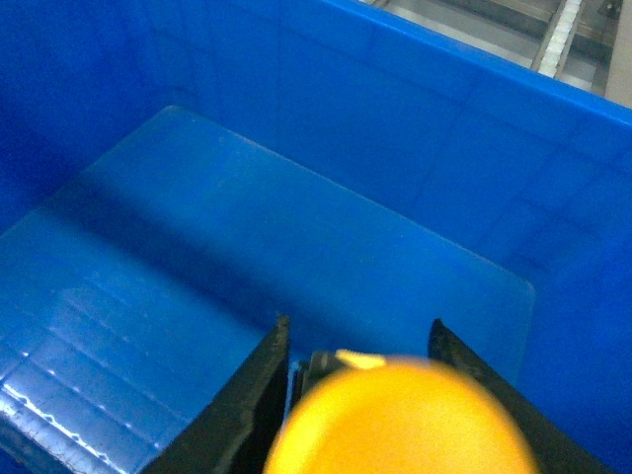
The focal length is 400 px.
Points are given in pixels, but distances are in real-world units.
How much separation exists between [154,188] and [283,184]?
0.114 metres

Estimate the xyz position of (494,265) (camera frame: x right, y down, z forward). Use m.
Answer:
(0.149, 0.016, 0.338)

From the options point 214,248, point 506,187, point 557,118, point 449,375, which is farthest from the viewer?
point 214,248

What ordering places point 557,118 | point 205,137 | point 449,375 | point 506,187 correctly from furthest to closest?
point 205,137 > point 506,187 > point 557,118 > point 449,375

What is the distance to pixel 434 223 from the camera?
341mm

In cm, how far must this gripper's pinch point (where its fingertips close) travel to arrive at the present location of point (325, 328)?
20.7

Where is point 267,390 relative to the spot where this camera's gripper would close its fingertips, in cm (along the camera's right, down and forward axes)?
(-1.9, 0.4, -2.7)

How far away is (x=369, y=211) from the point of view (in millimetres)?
355

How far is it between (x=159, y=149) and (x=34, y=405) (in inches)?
8.96

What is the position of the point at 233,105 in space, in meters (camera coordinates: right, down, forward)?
(-0.078, -0.127, 0.356)

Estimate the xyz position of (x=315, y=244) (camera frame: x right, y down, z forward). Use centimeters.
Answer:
(-0.4, -0.1, 33.8)

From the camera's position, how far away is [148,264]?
0.315 m

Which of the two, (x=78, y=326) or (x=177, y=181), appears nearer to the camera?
(x=78, y=326)

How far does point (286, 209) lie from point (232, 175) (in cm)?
6.2

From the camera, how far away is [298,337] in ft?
0.979

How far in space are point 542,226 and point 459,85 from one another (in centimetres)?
12.2

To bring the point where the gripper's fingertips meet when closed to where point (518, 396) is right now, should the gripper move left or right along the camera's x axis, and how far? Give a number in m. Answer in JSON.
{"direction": "right", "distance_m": 0.028}

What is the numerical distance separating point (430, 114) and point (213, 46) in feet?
0.591

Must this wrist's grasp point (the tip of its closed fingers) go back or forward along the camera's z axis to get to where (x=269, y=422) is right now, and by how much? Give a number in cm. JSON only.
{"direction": "back", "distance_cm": 2.3}

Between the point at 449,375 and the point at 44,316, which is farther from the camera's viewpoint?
the point at 44,316

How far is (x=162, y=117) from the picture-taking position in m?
0.389

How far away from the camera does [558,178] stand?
25.2cm

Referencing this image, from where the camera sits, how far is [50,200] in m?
0.333

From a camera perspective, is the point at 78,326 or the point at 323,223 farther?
the point at 323,223

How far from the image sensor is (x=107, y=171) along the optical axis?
35.5 cm

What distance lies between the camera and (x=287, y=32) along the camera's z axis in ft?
0.888

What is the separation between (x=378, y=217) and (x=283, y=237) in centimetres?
8.6
